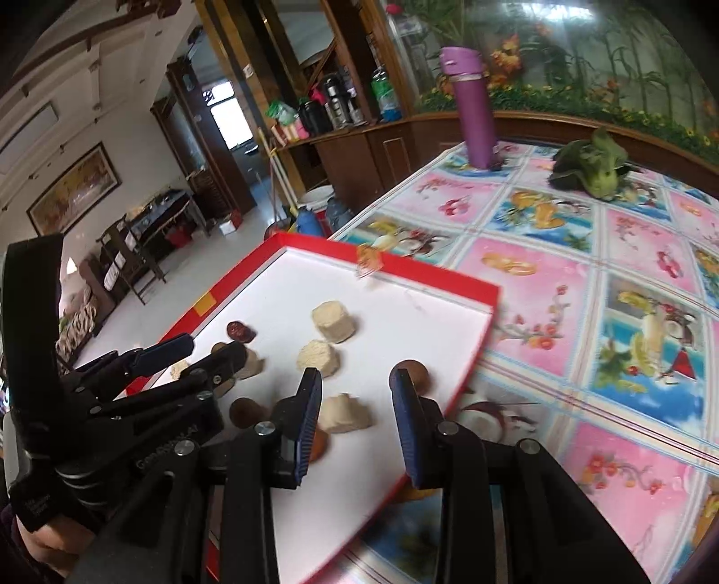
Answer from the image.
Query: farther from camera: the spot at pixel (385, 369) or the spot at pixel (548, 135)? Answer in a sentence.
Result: That's the spot at pixel (548, 135).
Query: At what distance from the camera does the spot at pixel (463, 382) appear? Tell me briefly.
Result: Around 14.3 cm.
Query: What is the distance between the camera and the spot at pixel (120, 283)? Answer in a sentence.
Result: It's roughly 279.7 cm from the lens.
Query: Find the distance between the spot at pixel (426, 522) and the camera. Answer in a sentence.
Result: It's roughly 11.0 cm from the lens.
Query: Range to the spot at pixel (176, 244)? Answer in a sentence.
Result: That's 328.9 cm.
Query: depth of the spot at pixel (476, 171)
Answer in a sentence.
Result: It's 39.7 cm away.
